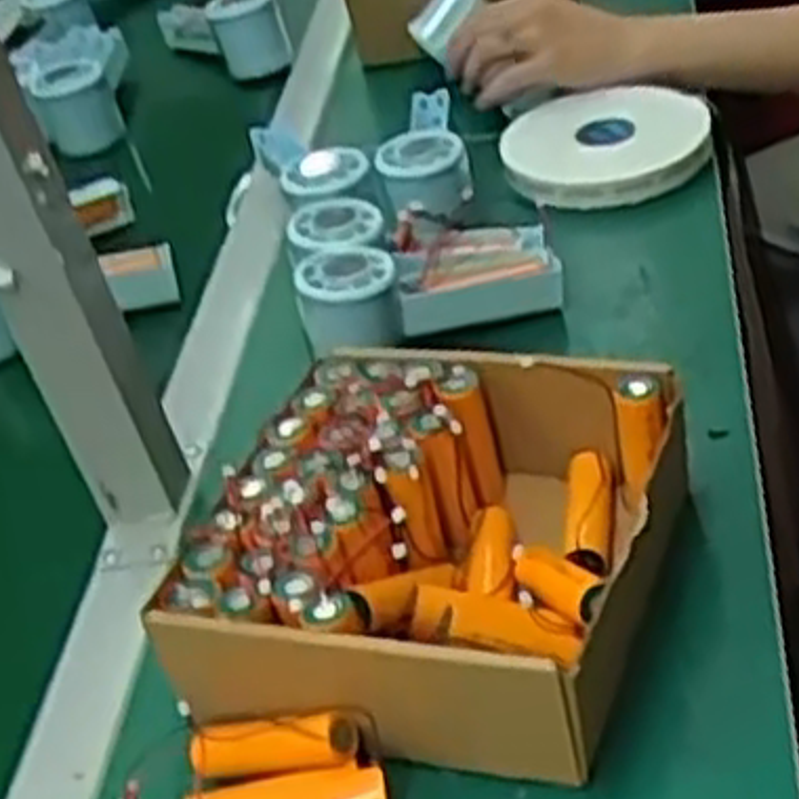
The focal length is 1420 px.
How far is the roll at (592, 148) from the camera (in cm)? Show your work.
Endpoints: (502, 165), (712, 136)
Actual size ≈ 14.9 cm
Size in pixels = √((712 − 502)² + (165 − 136)²) = 212 px
Distance from the camera = focal length × actual size ÷ size in pixels = 1420 × 14.9 ÷ 212 = 99.8 cm
